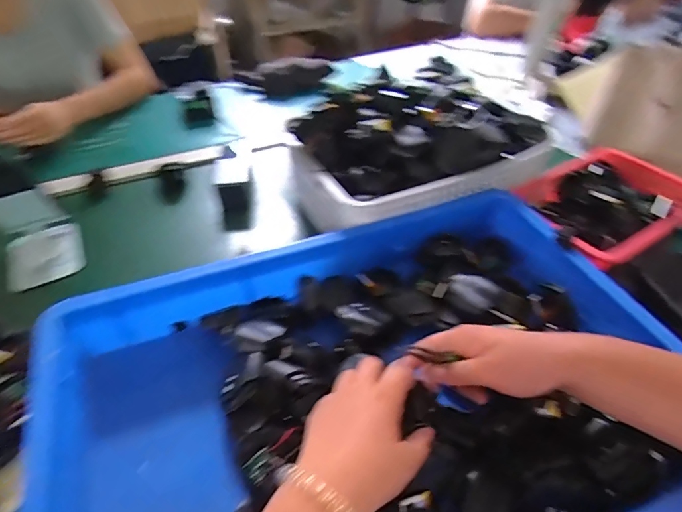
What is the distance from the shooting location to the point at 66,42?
3.104ft

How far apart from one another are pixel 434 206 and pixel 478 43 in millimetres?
800

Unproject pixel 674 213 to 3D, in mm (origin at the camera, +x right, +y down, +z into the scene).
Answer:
(458, -59, 598)

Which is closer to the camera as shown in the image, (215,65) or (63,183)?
(63,183)

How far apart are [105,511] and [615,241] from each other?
641 millimetres

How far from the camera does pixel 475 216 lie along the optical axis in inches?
21.96

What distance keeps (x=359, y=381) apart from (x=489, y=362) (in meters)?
0.106

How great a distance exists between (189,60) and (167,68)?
11.7 cm

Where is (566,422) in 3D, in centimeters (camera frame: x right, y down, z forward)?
(20.6, 15.3, 39.8)

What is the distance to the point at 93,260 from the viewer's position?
0.751 m

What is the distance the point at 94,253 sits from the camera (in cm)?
75.1

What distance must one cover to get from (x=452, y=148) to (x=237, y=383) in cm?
38.2

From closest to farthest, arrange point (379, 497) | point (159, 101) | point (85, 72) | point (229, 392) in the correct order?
point (379, 497) → point (229, 392) → point (159, 101) → point (85, 72)

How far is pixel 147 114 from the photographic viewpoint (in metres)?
0.897

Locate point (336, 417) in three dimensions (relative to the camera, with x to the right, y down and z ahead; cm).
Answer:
(-0.4, 12.2, 32.8)

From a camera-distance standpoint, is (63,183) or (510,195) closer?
(510,195)

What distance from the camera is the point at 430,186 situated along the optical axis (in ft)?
1.741

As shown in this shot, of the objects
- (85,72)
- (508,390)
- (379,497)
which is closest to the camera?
(379,497)

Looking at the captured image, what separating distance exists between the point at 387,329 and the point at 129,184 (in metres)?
0.536

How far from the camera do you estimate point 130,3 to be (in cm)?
158.8

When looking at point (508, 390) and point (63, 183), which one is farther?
point (63, 183)

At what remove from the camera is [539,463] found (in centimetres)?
36.2

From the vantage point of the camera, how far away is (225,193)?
0.676m
